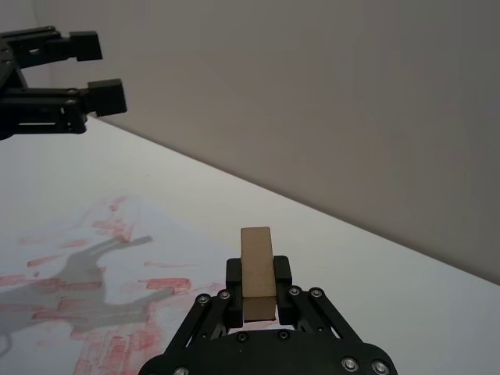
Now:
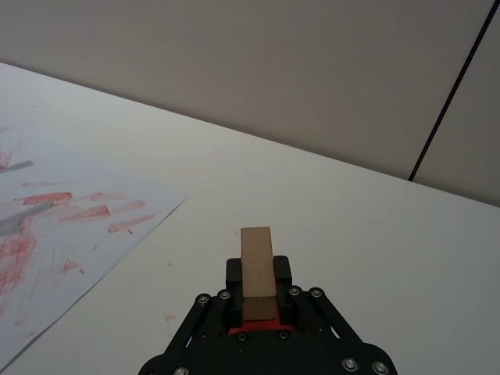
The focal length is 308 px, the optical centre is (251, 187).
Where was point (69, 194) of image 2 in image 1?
[188, 282]
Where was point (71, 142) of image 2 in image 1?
[184, 219]
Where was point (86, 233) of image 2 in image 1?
hidden
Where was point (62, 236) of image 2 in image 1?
hidden
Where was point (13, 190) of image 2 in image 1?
[137, 268]
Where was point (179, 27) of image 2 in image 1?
[298, 119]
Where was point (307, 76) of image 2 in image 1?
[431, 181]
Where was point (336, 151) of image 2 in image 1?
[455, 260]
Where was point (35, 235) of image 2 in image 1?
[160, 328]
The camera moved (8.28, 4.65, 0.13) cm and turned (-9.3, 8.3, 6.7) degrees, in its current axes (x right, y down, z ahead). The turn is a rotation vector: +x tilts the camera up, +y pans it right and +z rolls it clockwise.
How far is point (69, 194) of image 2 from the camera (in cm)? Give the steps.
In image 1: (188, 282)
Lens distortion: small
Corrected for the turn = (188, 282) rotated by (9.3, -8.3, -6.7) degrees = (152, 241)
Parallax in x = 152 - 69 = 83 px
Pixels from centre = 152 - 251 = -99 px
Depth = (focal length * move right - pixels from centre * move ahead) / parallax = (308 * 8.28 - (-99) * 0.13) / 83 = (2550.24 - (-12.87)) / 83 = 2563.11 / 83 = 30.9 cm
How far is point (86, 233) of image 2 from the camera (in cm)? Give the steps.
In image 1: hidden, so can't triangulate
Depth ~ 26.8 cm
